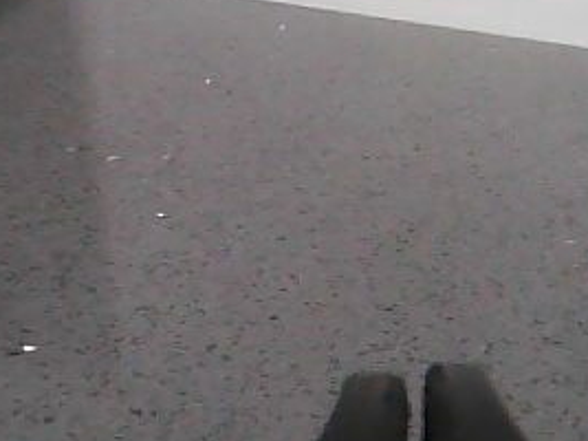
Looking at the point at column 25, row 285 and the point at column 208, row 411, what sits nearer the lens is the point at column 208, row 411.
The camera depth at the point at column 69, row 305 is 0.336 meters.
The point at column 333, row 250 and the point at column 109, row 320 differ in depth, and the closer of them is the point at column 109, row 320.
The point at column 333, row 250 and the point at column 342, row 320 sit about 0.046 meters from each other.
From the viewpoint of this photo, the point at column 410, row 289 is 0.365 meters away.
